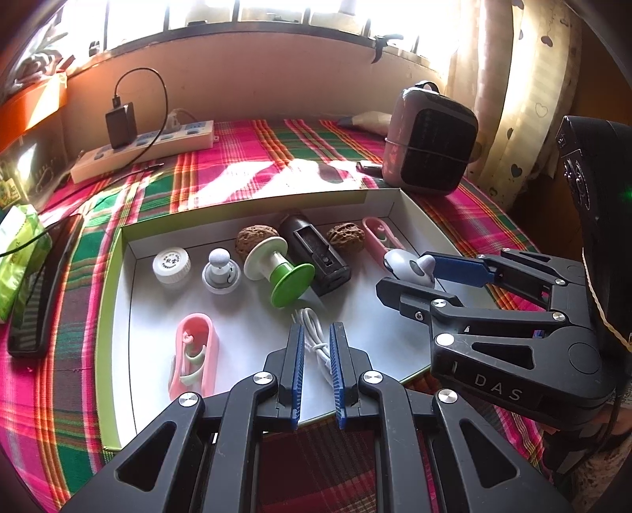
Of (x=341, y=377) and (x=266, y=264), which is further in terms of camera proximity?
(x=266, y=264)

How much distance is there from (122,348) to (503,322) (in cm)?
19.6

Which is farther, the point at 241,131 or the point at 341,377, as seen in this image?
the point at 241,131

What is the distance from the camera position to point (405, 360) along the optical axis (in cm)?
14.0

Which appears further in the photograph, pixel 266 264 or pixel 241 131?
pixel 241 131

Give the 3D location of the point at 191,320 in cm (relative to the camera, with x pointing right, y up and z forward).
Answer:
(-6.8, -2.9, 11.9)

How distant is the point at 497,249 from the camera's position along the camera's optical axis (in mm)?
245

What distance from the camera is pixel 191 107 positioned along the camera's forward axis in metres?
0.36

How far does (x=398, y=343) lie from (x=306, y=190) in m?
0.18

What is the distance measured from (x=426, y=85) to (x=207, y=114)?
15.61 inches

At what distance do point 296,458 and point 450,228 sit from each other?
266 mm

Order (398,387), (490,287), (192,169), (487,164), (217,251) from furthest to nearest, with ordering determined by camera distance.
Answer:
(487,164) → (192,169) → (490,287) → (217,251) → (398,387)

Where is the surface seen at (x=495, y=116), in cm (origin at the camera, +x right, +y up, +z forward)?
(34.7, 29.3, 30.4)

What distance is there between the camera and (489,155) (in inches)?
23.38

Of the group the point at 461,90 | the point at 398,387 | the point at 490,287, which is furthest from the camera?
the point at 461,90

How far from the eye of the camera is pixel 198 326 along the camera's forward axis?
0.12 meters

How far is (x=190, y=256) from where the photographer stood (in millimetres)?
167

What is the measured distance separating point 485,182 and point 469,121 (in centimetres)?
66.5

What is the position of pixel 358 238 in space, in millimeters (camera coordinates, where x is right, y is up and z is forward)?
(30, 22, 173)

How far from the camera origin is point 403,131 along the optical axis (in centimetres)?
22.3

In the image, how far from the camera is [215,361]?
117mm

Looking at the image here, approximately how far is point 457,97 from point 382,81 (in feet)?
0.58

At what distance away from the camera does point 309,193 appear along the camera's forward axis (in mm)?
181
